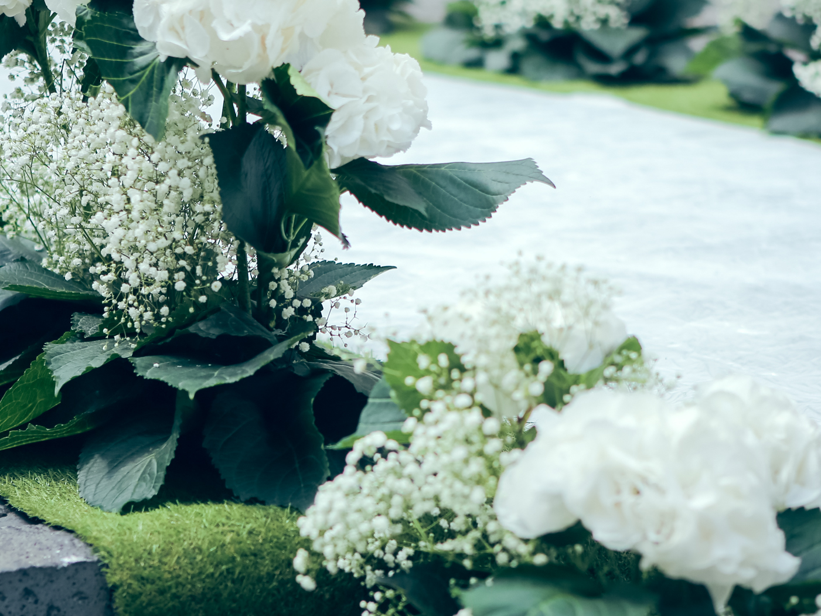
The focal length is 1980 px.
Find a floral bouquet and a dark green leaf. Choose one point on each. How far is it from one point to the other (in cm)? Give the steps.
Floral bouquet: at (177, 126), depth ≈ 139.8 cm
Dark green leaf: at (438, 189), depth ≈ 136.6 cm
Difference across the image ≈ 18.9 cm
Depth difference = 139.8 - 136.6 = 3.2 cm
Straight-line distance = √(difference across the image² + depth difference²) = √(18.9² + 3.2²) = 19.2 cm
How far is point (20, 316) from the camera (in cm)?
155.0
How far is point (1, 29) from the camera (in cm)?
146.2
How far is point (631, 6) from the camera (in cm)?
327.3
